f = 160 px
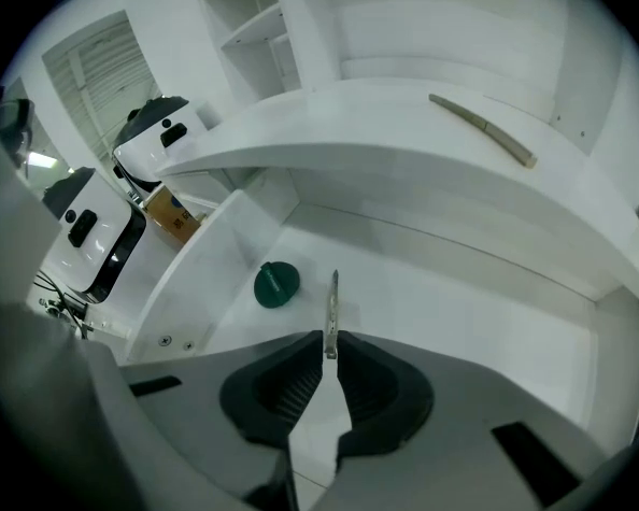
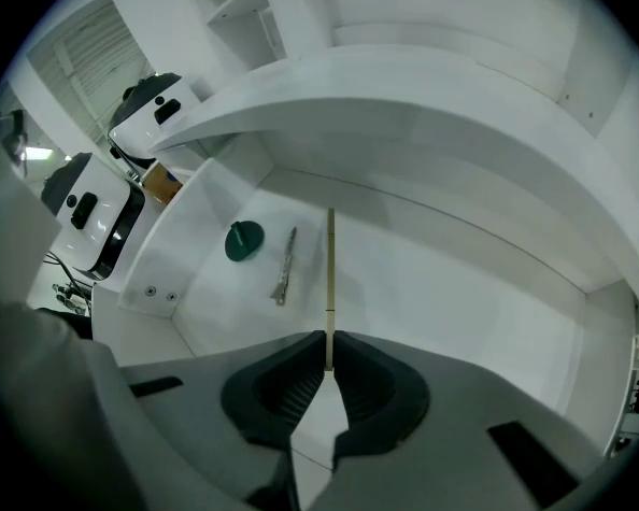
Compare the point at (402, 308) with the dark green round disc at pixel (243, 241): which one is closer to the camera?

the point at (402, 308)

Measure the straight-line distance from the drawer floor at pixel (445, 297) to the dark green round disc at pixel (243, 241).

8.6 inches

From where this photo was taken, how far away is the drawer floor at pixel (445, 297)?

4.8 inches

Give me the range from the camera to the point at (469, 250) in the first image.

5.8 inches

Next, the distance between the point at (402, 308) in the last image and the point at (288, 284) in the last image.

4.4 inches

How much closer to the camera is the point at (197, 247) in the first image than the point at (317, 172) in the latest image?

2.7 inches

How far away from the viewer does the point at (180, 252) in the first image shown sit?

5.3 inches

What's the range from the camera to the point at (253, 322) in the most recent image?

6.2 inches

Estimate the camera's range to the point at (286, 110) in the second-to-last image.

6.4 inches

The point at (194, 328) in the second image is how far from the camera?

6.7 inches

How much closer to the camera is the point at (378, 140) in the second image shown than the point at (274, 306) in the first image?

1.6 inches

